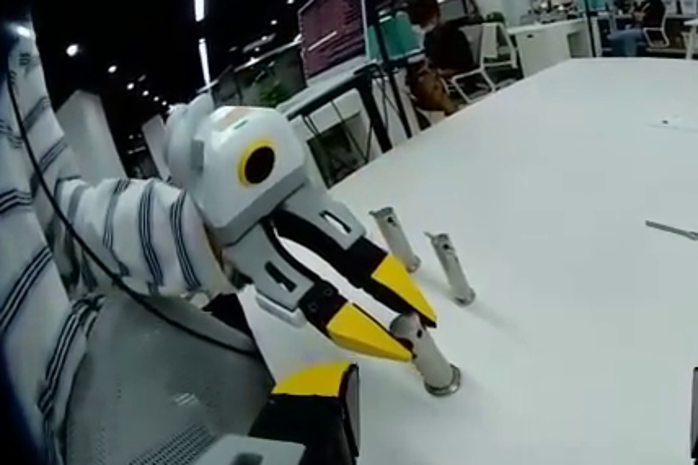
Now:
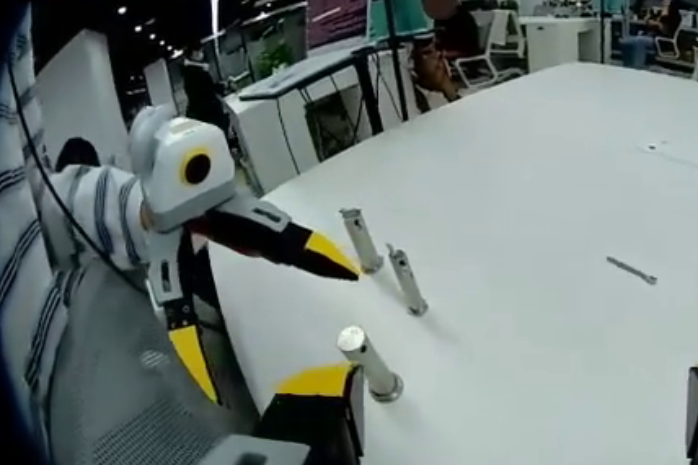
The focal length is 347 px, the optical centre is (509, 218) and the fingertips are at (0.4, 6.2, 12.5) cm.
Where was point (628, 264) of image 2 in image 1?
[668, 224]
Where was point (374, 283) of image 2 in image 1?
[416, 280]
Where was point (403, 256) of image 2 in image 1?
[446, 240]
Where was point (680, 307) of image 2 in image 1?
out of view
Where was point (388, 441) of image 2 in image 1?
[451, 437]
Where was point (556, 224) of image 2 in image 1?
[589, 199]
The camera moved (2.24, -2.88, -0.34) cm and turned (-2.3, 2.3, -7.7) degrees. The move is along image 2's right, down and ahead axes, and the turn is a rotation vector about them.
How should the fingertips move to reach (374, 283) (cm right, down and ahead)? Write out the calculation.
In image 1: (416, 280)
Lens distortion: small
Without the rotation = (416, 280) rotated by (2.3, -2.3, 7.7) degrees = (395, 252)
Shift in y = 252 - 283 = -31 px
Pixels from centre = 252 - 218 = 34 px
Depth = (focal length × move down - pixels from centre × move ahead) / shift = (347 × (-2.88) - 34 × (-0.34)) / (-31) = (-999.36 - (-11.56)) / (-31) = -987.8 / (-31) = 31.9 cm
Right of the camera ≈ -13.3 cm
Down from the camera ≈ 6.3 cm
Offset = (right, down, depth) - fingertips = (-13.3, 6.3, 31.9) - (0.4, 6.2, 12.5) = (-13.7, 0.1, 19.4) cm
Between the fingers? no
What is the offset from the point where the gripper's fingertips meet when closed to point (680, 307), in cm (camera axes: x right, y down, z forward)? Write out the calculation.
In image 1: out of view, so can't triangulate
Depth by eye ≈ 25.8 cm
Right of the camera ≈ 14.3 cm
Down from the camera ≈ 7.4 cm
Offset = (right, down, depth) - fingertips = (14.3, 7.4, 25.8) - (0.4, 6.2, 12.5) = (13.9, 1.2, 13.3) cm
Between the fingers? no
